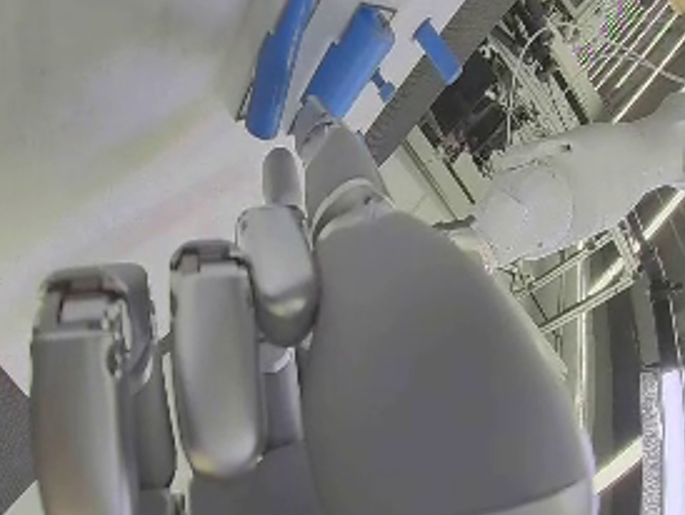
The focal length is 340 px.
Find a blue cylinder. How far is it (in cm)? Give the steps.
Pixel: (348, 66)
Edge pixels: (333, 46), (373, 72)
Span in pixels = √((373 - 333)² + (72 - 46)²) = 48 px
Actual span ≈ 2.0 cm
Depth = focal length × actual span / span in pixels = 340 × 2.0 / 48 = 14.2 cm
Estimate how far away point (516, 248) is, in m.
0.356
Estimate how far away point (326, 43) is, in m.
0.142
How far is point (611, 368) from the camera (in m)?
1.948
